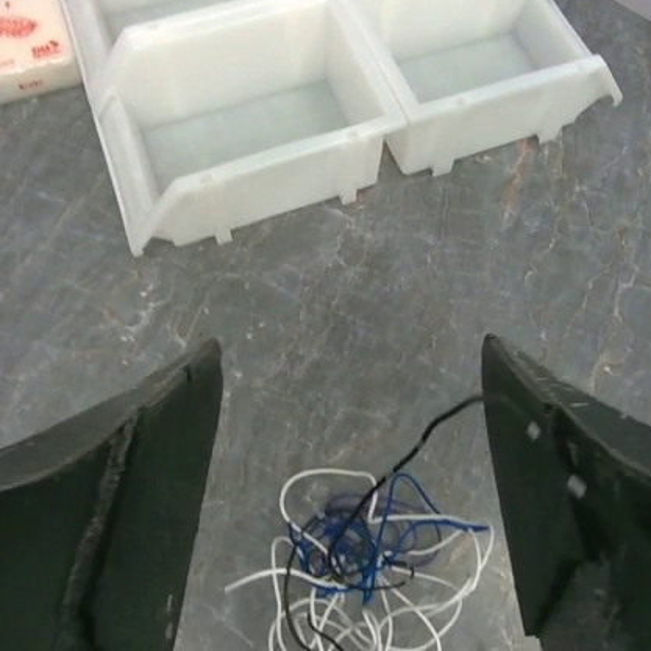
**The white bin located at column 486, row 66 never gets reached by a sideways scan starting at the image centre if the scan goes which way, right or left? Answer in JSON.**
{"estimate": "left"}

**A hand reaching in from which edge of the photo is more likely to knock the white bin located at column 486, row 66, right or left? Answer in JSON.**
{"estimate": "right"}

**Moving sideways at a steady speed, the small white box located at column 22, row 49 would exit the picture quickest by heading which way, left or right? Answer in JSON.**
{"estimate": "left"}

